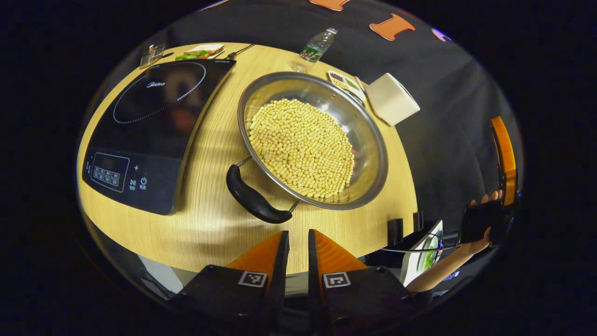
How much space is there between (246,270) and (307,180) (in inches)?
6.17

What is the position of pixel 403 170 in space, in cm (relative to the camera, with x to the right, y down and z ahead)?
(32.8, -0.3, 37.8)

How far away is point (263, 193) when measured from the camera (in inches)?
7.35

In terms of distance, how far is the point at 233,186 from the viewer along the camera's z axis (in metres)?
0.120

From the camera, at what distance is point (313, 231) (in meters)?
0.135

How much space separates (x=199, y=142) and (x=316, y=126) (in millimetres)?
193

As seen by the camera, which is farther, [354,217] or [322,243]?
[354,217]

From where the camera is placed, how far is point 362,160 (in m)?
0.256

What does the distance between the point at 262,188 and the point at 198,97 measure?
0.164 m

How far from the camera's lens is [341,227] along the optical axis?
0.708 ft

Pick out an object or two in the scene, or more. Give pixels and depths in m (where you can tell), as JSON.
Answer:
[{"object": "pot", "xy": [312, 140], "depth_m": 0.238}, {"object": "wooden tabletop", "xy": [210, 224], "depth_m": 0.142}, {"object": "plate", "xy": [218, 53]}, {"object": "induction cooktop", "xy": [154, 135]}, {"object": "white roll", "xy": [392, 98], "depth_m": 0.331}, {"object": "small divided dish", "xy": [343, 81], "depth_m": 0.386}]

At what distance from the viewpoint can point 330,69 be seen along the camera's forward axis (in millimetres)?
434

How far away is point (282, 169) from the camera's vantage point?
19.9 cm

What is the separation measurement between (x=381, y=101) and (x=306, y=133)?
0.343m

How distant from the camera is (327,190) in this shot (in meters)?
0.214

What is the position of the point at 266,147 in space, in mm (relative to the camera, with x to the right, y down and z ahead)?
(-43, -37, 199)

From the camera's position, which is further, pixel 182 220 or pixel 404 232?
pixel 404 232

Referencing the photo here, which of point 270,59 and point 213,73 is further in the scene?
point 270,59
